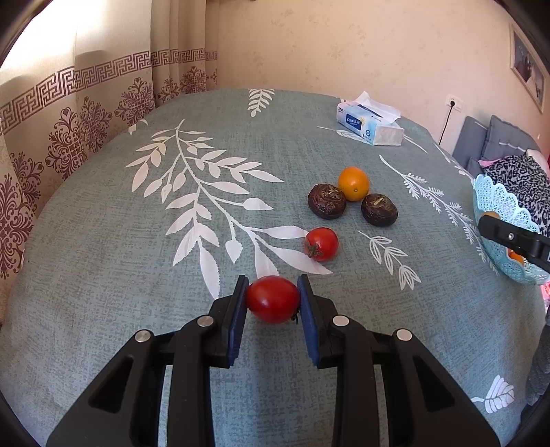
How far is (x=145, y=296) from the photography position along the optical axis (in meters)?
0.127

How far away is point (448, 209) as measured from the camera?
234mm

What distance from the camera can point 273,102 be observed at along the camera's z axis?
425 millimetres

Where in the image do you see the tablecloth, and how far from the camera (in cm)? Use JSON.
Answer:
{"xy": [138, 258], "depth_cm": 14.8}

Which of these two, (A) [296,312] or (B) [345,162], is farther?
(B) [345,162]

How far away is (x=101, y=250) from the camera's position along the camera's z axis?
0.470ft

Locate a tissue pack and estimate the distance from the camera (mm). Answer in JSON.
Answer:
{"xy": [370, 124], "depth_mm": 320}

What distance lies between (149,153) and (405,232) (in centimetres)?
34.2

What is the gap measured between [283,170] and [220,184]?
7.9cm

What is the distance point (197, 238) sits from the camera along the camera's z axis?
0.170 m

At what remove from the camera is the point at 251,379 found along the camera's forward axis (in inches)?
3.89

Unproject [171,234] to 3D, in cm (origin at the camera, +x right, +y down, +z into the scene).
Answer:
(-8.9, 0.7, 17.0)

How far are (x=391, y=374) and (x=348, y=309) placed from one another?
87 millimetres

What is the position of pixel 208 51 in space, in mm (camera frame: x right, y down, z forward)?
(-316, -856, 734)

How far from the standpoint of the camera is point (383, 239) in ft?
0.613

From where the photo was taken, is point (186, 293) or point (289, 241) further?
point (289, 241)

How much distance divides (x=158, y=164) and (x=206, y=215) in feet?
0.404

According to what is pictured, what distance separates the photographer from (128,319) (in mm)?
111

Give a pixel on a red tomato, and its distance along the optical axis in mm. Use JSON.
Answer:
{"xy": [272, 300], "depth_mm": 98}

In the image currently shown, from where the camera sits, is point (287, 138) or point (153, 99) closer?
point (287, 138)
